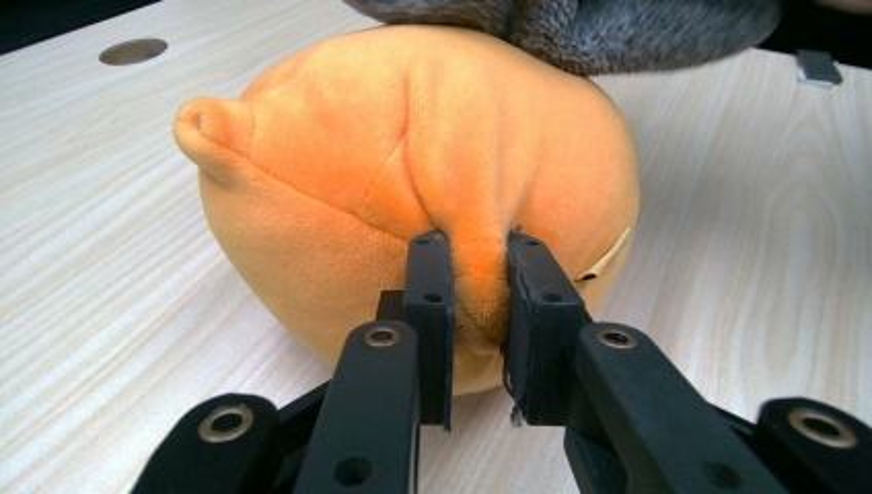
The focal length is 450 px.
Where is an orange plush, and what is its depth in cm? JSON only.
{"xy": [410, 130], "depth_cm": 10.1}
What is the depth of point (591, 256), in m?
0.117
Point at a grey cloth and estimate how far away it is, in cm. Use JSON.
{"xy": [595, 36], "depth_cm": 13.8}
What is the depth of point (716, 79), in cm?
31.0
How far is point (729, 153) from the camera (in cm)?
25.1
